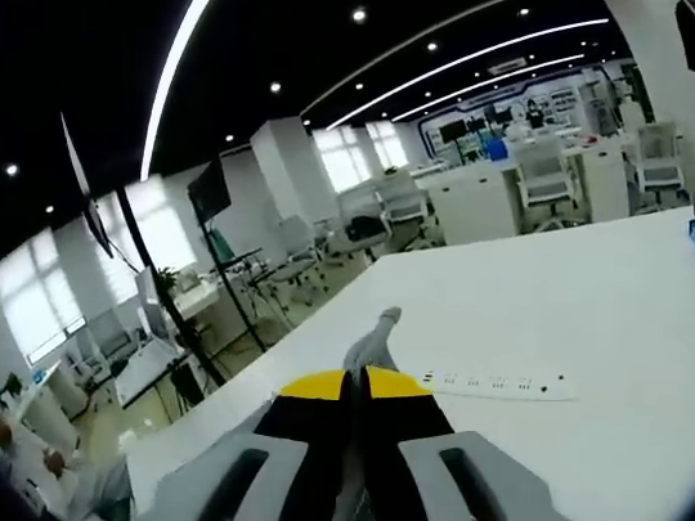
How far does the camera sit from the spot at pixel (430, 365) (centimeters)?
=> 45.4cm
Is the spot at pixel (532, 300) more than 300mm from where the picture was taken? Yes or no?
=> Yes
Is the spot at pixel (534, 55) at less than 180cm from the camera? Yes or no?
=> No
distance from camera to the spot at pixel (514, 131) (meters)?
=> 2.483m
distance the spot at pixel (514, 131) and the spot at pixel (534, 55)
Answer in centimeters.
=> 385.9cm
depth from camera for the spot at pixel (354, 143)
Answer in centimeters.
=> 569.1cm
